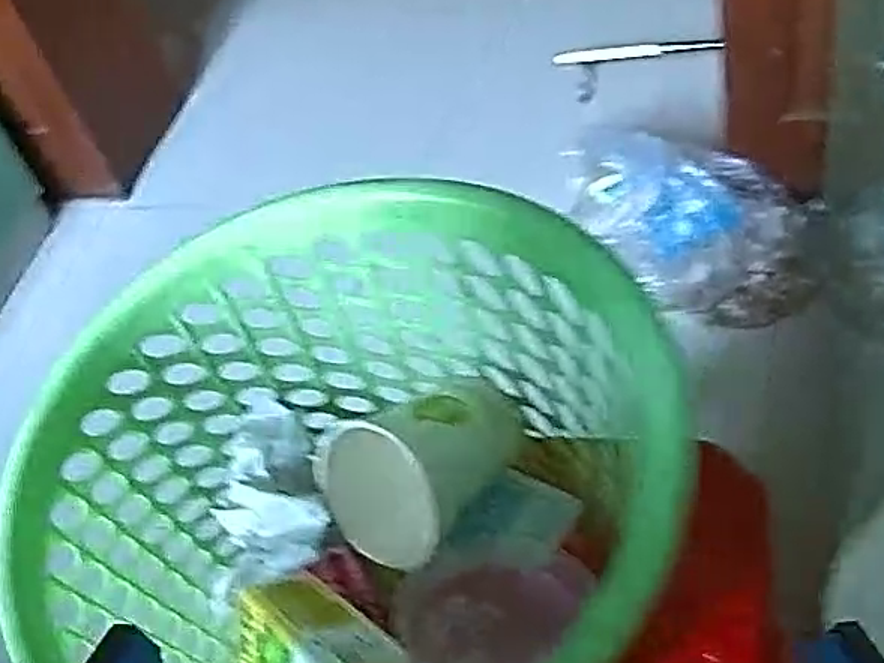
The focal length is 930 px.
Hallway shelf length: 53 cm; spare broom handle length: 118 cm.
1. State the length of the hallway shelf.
The hallway shelf is 53 cm long.
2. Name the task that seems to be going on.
Possibly handling trash
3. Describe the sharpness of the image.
Somewhat blurry and soft
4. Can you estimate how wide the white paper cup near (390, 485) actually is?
I'd estimate 0.059 m.
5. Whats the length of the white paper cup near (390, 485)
0.099 m, roughly.
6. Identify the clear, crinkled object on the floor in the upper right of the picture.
It looks like a crumpled clear plastic bag with something blue in it.
